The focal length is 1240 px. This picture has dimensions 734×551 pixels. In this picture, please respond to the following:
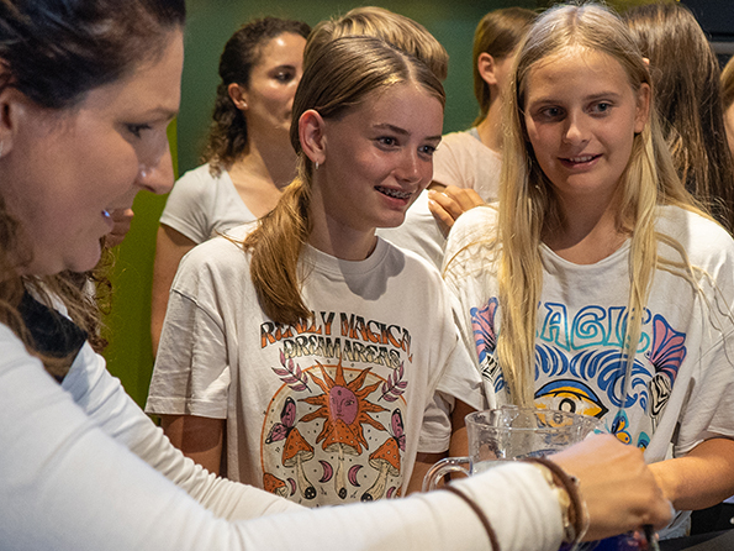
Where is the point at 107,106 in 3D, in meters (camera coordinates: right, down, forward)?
(-0.15, -0.10, 0.77)

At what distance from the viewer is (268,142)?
8.99ft

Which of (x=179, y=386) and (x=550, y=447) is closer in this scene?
(x=550, y=447)

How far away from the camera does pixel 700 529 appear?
6.46ft

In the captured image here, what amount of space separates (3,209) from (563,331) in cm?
89

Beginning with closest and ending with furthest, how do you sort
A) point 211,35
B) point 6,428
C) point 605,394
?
point 6,428
point 605,394
point 211,35

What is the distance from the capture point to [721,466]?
55.9 inches

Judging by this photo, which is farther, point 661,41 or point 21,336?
point 661,41

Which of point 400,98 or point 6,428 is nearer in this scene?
point 6,428

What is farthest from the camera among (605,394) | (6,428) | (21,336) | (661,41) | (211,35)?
(211,35)

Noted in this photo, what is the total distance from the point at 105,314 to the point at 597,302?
60 centimetres

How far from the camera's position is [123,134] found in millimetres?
781

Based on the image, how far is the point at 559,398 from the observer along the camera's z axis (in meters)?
1.51

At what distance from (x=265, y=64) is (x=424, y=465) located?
1379mm

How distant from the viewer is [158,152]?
81 centimetres

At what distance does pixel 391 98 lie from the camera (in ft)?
5.13

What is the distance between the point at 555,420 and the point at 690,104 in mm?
1300

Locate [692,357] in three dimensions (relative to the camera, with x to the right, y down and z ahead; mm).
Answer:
(400, 101, 1485)

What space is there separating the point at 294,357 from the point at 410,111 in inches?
13.4

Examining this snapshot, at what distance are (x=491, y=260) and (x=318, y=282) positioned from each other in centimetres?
23

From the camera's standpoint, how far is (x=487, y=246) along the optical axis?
5.30 feet

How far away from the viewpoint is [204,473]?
1.08 m

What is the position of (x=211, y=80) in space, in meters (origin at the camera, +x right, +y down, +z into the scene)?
(-0.38, -0.49, 3.18)
